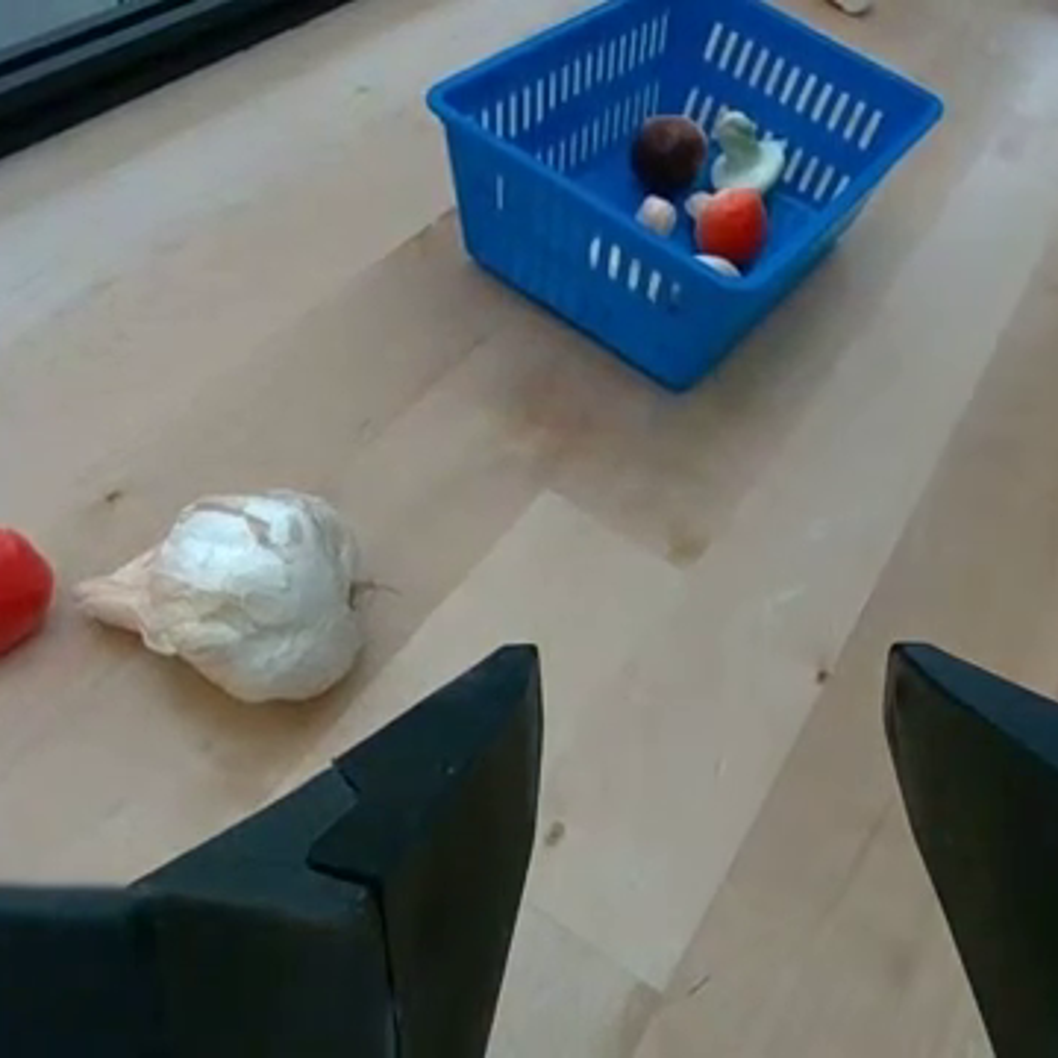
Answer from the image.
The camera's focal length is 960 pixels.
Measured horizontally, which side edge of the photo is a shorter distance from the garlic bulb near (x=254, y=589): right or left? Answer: Left.
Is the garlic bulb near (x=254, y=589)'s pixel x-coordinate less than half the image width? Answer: Yes.
